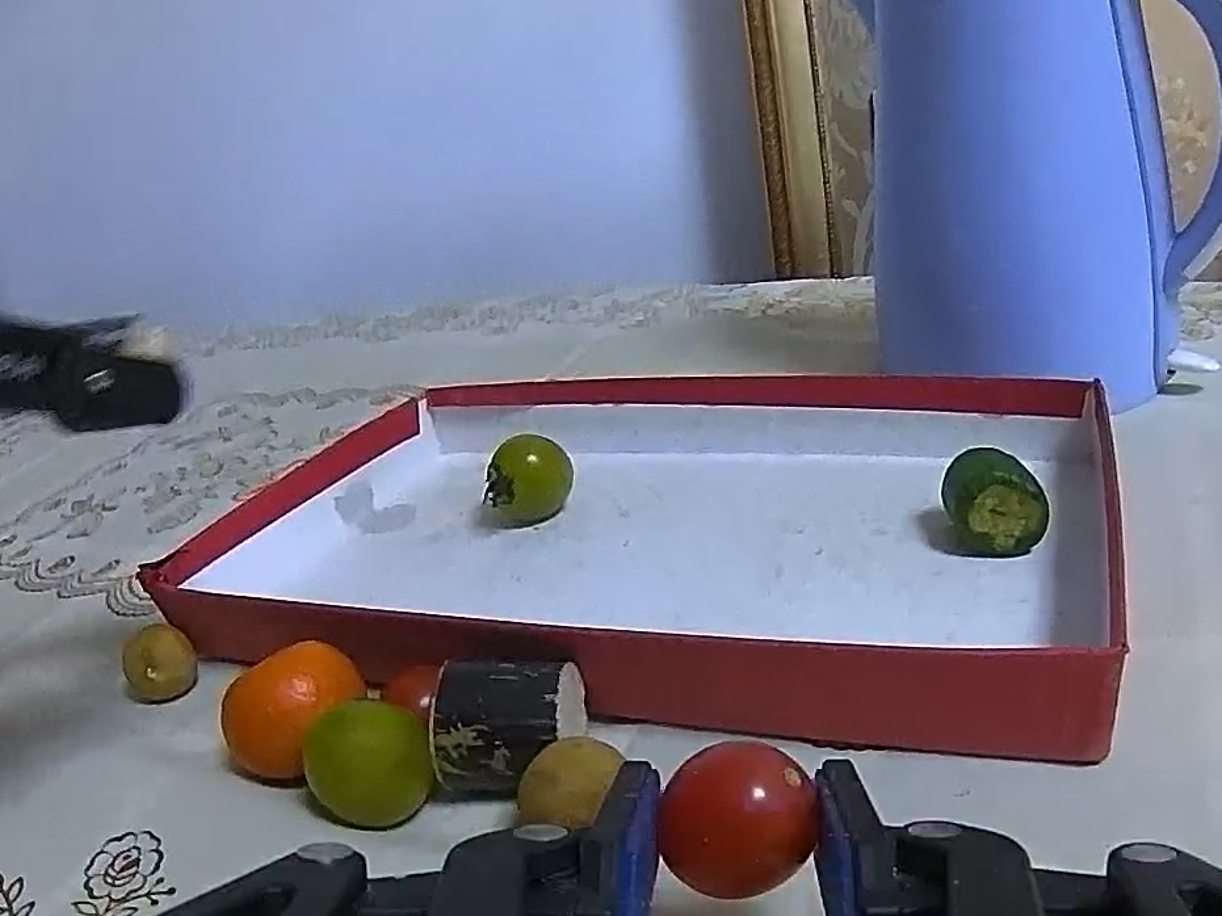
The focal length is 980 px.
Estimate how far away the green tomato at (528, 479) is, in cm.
37.7
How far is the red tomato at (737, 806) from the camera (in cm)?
13.6
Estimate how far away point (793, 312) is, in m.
0.640
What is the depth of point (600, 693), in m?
0.258
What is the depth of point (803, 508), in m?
0.365
